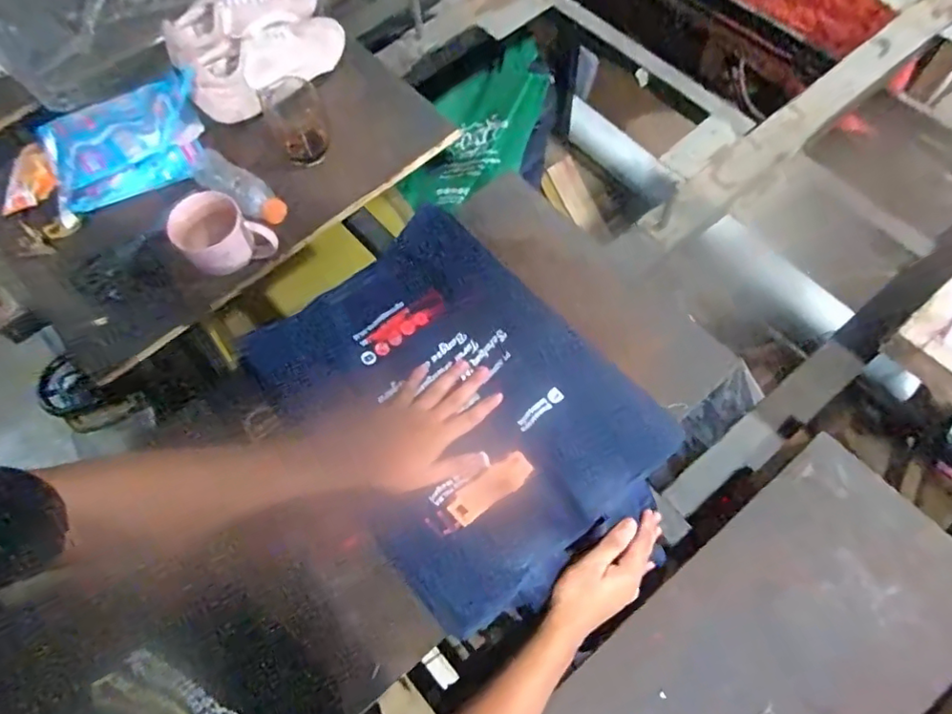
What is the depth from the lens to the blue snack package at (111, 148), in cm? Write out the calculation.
Opposite edges: (54, 173), (200, 118)
Real size parallel to the image plane ≈ 21.7 cm
Size in pixels = √((200 - 54)² + (173 - 118)²) = 156 px
Focal length ≈ 570 px
Distance = focal length × real size / size in pixels = 570 × 21.7 / 156 = 79.3 cm
